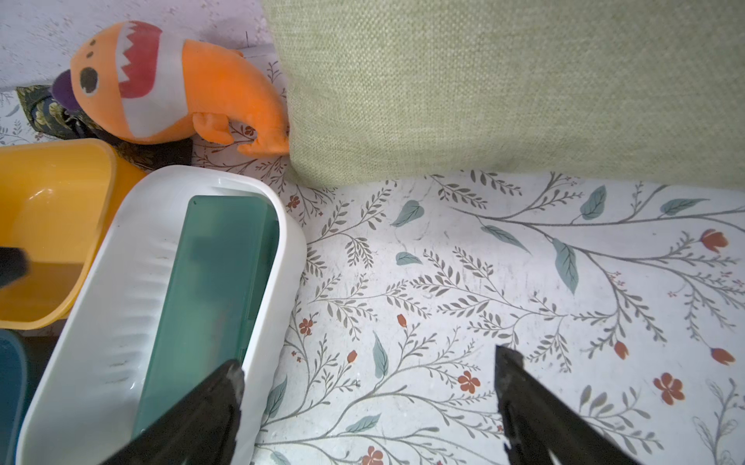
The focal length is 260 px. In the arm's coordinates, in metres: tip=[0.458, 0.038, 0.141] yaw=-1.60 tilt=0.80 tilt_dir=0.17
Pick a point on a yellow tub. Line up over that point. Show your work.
Yellow tub: pixel (66, 181)
Where the gripper would land: (400, 344)
Offset right in the picture ≈ -0.398 m
Offset up in the picture ≈ 0.160 m
Picture right, in the arm's axes = (cos(yaw), sin(yaw)) = (cos(-1.60), sin(-1.60)) = (-0.029, -1.000)
Picture up, in the arm's axes = (-sin(yaw), cos(yaw)) = (1.000, -0.029)
Move = offset right × picture right + offset up × picture up = -0.398 × (-0.029, -1.000) + 0.160 × (1.000, -0.029) = (0.172, 0.393) m
Goal = tip + move = (0.458, 0.038) + (0.172, 0.393) = (0.630, 0.431) m
Distance to move = √(0.172² + 0.393²) = 0.429 m
Lined up to begin with (within 0.02 m)? 0.429 ≥ 0.02, so no
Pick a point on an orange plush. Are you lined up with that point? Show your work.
Orange plush: pixel (161, 88)
Where the gripper would land: (400, 344)
Offset right in the picture ≈ -0.213 m
Offset up in the picture ≈ 0.209 m
Picture right, in the arm's axes = (cos(yaw), sin(yaw)) = (cos(-1.60), sin(-1.60)) = (-0.029, -1.000)
Picture up, in the arm's axes = (-sin(yaw), cos(yaw)) = (1.000, -0.029)
Move = offset right × picture right + offset up × picture up = -0.213 × (-0.029, -1.000) + 0.209 × (1.000, -0.029) = (0.215, 0.207) m
Goal = tip + move = (0.458, 0.038) + (0.215, 0.207) = (0.673, 0.245) m
Distance to move = √(0.215² + 0.207²) = 0.298 m
Lined up (within 0.02 m)? 0.298 ≥ 0.02, so no
